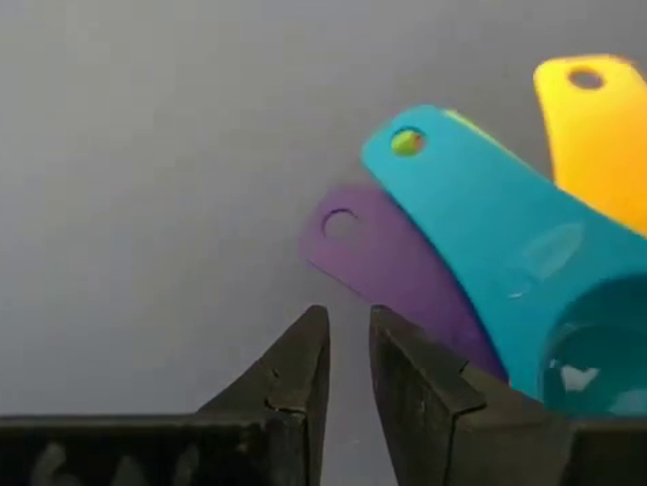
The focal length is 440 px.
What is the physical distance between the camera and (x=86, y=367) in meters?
0.174

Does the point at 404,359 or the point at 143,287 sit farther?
the point at 143,287

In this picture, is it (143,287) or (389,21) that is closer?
(143,287)

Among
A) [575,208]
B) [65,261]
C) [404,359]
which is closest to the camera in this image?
[404,359]

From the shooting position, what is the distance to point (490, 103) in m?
0.194

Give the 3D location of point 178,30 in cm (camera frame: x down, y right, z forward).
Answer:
(-10.1, -6.9, 20.6)

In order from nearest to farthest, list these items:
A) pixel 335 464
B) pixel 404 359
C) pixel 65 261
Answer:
pixel 404 359 < pixel 335 464 < pixel 65 261

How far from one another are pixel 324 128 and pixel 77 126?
0.371 ft

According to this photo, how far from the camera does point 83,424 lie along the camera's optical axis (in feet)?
0.114

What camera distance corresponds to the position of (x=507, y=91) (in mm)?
195

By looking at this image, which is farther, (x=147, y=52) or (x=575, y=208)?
(x=147, y=52)

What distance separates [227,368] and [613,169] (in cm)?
14.4

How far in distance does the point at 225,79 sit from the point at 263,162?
45 mm

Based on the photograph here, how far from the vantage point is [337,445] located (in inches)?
6.48

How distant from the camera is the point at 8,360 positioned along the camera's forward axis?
17.7 cm

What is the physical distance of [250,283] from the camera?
179mm

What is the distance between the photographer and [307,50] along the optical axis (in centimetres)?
20.2

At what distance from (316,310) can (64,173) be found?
0.153 meters

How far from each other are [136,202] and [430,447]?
0.537ft

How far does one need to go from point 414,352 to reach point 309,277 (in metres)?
0.103

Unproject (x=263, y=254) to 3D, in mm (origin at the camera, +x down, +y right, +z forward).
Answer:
(5, -25, 182)

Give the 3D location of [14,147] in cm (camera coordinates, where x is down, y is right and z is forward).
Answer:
(-4.4, -14.2, 19.6)

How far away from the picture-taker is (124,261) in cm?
18.3
